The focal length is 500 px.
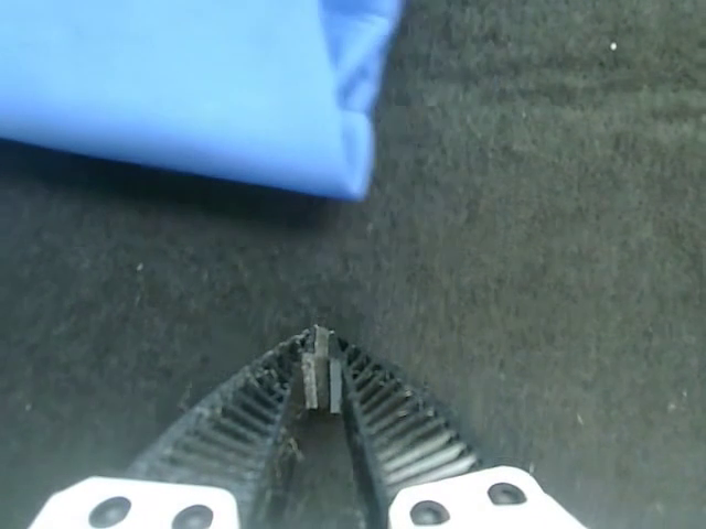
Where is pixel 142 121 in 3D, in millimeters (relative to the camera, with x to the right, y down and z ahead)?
(-46, -30, 103)

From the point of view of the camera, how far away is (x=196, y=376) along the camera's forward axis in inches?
4.41

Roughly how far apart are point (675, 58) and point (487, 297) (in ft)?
0.22

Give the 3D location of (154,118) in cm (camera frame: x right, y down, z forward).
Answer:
(-4.3, -3.0, 10.3)

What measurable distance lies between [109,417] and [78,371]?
0.01 metres

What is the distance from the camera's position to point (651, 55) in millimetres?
110

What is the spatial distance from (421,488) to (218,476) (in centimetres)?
3.3

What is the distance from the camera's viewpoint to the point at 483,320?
114mm

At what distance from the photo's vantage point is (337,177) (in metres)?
0.10

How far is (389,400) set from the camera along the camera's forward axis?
98 mm

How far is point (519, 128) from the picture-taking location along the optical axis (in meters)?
0.11

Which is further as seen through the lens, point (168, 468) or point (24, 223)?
point (24, 223)

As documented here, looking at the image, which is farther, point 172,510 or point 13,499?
point 13,499

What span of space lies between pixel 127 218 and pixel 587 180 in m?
0.10

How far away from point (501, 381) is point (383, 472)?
1.72 inches

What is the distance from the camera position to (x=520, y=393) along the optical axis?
11.6cm

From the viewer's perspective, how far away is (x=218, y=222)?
114 millimetres

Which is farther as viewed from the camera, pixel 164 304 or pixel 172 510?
pixel 164 304

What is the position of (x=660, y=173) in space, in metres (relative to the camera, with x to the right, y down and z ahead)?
(0.066, -0.021, 0.112)

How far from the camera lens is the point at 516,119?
111 mm
